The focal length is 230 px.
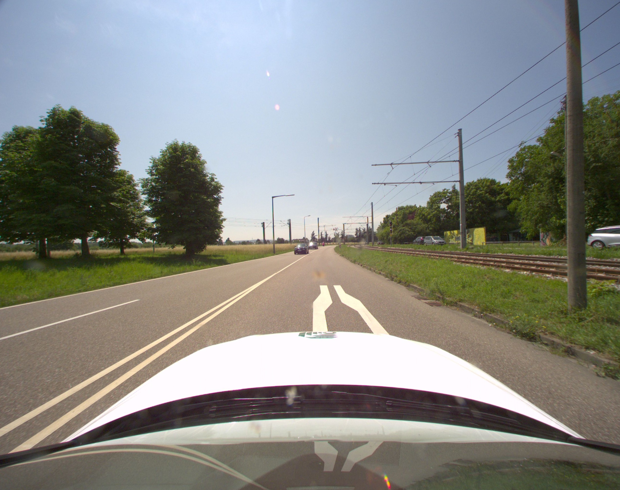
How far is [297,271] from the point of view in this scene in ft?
44.6

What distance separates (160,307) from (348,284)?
6063 mm

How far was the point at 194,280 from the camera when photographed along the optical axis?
10869 millimetres

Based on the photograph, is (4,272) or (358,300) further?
(4,272)

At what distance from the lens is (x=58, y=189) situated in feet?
46.0

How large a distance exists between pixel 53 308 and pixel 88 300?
82 centimetres

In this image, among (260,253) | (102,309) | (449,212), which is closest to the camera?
(102,309)

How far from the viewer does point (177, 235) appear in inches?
778

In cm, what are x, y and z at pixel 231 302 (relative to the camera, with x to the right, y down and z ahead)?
(-235, 163, 655)

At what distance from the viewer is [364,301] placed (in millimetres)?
6345

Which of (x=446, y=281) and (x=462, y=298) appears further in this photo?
(x=446, y=281)

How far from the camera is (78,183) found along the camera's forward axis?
16.4 metres

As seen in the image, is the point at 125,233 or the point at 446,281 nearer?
the point at 446,281

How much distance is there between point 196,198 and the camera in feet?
68.2

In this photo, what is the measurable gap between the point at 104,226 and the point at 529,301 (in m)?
24.4

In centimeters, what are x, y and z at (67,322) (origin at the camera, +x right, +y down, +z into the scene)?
(-508, 161, 478)

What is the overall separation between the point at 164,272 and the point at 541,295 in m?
15.3

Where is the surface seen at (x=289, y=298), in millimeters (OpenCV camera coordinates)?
(-710, 1561, 6681)

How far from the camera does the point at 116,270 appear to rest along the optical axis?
13.1 m

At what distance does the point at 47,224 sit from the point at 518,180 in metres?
38.6

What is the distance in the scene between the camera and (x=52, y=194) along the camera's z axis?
47.0ft

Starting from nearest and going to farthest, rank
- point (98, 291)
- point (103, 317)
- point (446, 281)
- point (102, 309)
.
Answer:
point (103, 317) < point (102, 309) < point (446, 281) < point (98, 291)

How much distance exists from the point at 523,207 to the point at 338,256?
823 inches
